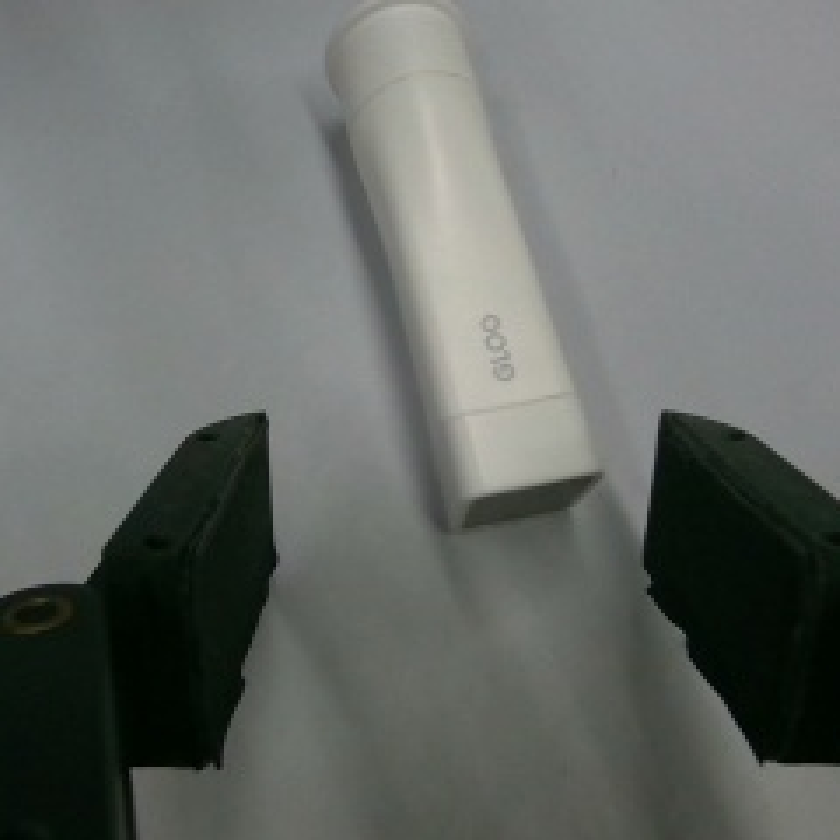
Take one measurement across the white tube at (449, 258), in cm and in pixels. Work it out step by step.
Physical size ≈ 2.1 cm
Endpoints: (391, 274), (527, 238)
Size in pixels = √((527 - 391)² + (274 - 238)²) = 141 px
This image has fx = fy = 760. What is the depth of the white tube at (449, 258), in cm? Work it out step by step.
Distance from the camera = focal length · physical size / size in pixels = 760 · 2.1 / 141 = 11.3 cm
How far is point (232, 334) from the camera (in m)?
0.131
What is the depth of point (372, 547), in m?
0.115
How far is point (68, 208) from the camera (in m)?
0.141
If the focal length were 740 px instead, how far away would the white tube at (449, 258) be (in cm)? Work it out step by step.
Distance from the camera = focal length · physical size / size in pixels = 740 · 2.1 / 141 = 11.0 cm
